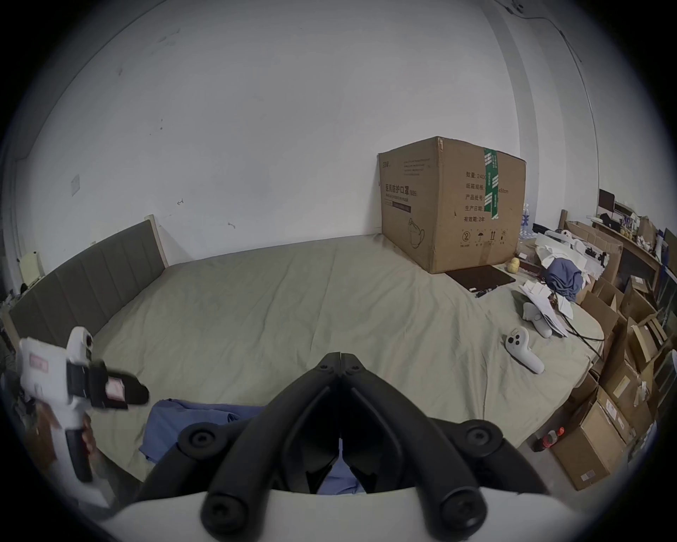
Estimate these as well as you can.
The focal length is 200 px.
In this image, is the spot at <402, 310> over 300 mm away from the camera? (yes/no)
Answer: yes
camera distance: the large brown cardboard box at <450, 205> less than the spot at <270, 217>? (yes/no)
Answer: yes
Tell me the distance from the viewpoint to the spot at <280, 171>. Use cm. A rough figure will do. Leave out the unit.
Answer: 102
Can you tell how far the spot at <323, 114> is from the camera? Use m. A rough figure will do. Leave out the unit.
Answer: 0.91
